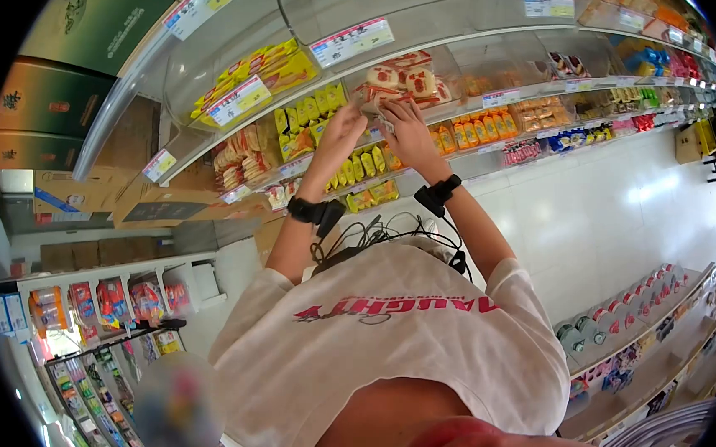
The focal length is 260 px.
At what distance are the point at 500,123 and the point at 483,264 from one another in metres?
0.567

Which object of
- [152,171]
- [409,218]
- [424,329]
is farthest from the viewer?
[409,218]

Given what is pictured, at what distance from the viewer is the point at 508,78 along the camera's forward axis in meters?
0.712

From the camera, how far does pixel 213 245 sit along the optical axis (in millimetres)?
2105

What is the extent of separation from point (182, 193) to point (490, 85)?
1083 mm

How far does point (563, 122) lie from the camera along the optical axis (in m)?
0.677

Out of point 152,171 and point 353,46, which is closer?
point 353,46

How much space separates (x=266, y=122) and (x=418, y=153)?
1.473 ft

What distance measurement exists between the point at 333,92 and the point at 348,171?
1.004 feet

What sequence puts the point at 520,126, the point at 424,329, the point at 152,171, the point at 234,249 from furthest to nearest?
1. the point at 234,249
2. the point at 520,126
3. the point at 152,171
4. the point at 424,329

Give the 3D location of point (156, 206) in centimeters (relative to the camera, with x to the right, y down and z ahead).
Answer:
(-65.8, -5.7, 64.8)

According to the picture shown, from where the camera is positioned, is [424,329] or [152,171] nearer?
[424,329]

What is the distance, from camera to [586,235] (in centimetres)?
120.5

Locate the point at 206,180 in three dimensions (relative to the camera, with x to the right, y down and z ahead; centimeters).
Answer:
(-47.3, -13.3, 69.3)

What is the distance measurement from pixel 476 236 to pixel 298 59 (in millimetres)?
421

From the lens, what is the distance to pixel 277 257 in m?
0.442

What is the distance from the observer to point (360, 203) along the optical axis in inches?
44.59

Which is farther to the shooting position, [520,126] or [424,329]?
[520,126]

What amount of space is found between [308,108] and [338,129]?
0.285 meters

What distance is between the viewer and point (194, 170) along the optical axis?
0.666 metres

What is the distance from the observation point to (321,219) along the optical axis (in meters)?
0.442

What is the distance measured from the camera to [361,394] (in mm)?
173

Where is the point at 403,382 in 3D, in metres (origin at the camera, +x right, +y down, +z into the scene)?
(0.036, 0.129, 0.177)
